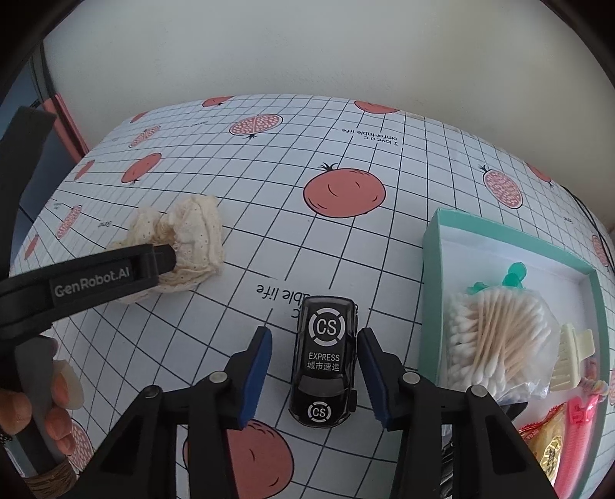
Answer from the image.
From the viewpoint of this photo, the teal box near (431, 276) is 13.3cm away.
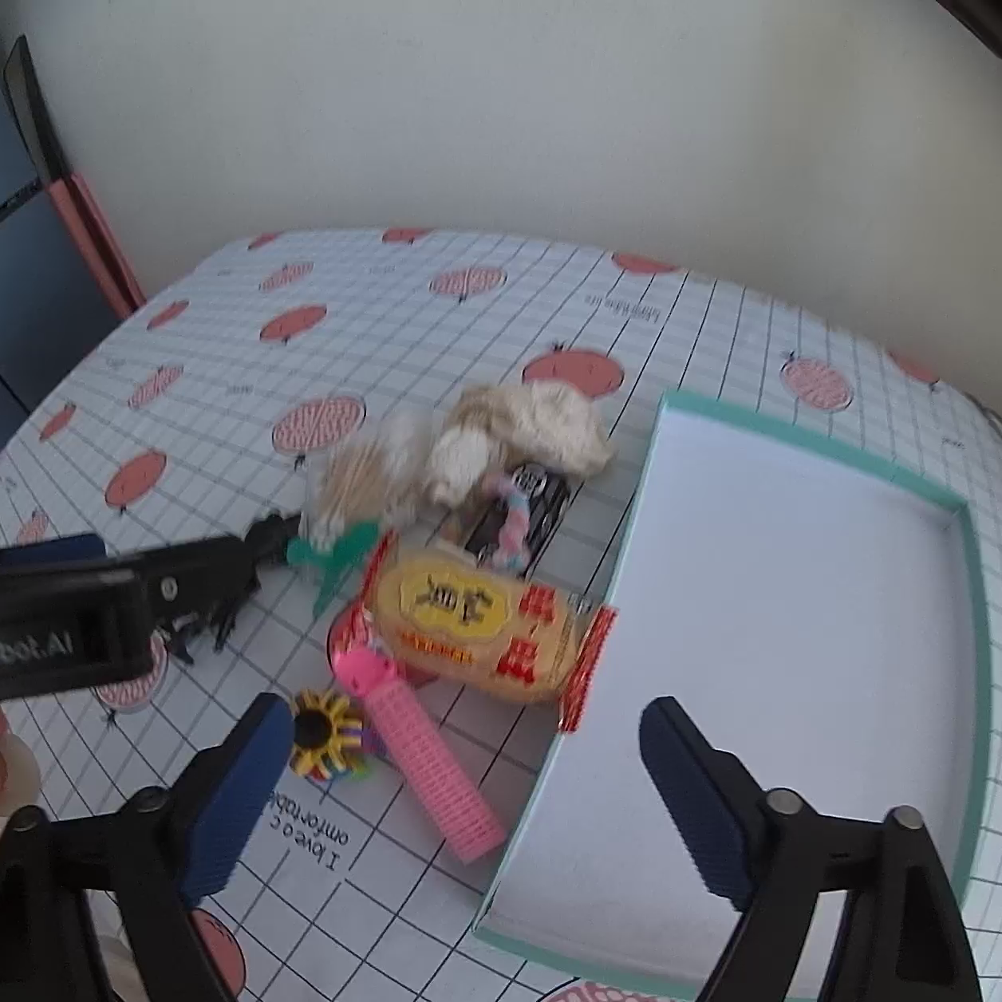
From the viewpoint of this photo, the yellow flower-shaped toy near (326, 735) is 17.5cm away.
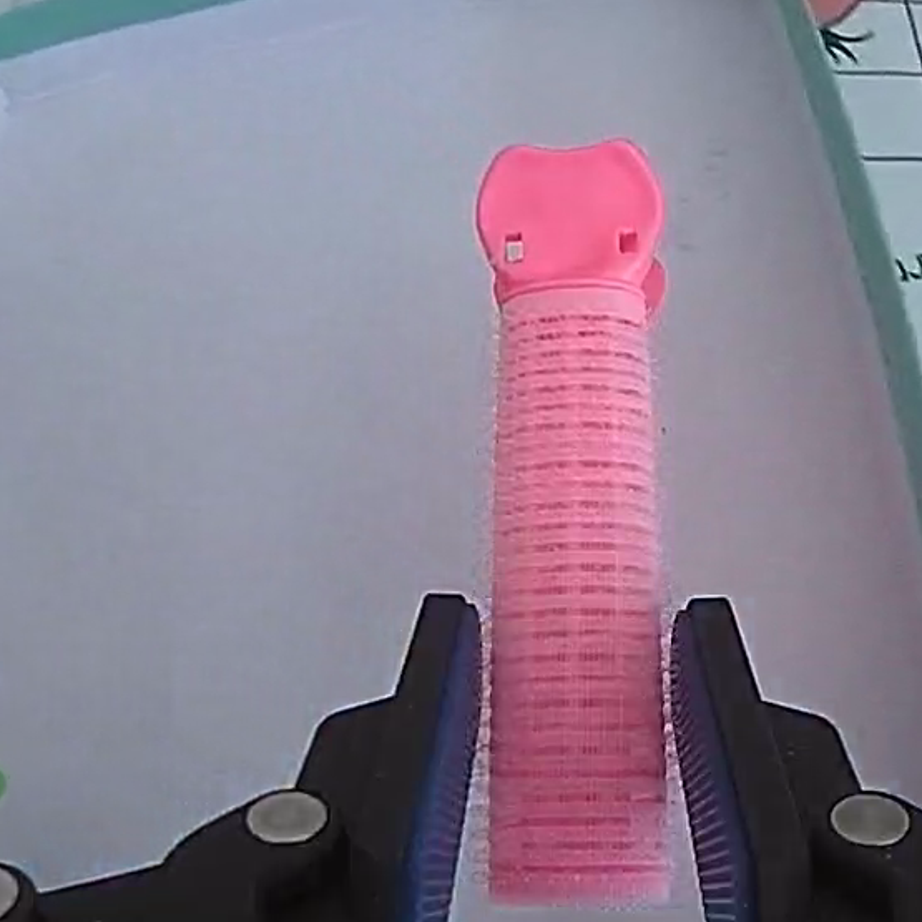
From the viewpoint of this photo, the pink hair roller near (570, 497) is 12.5cm away.
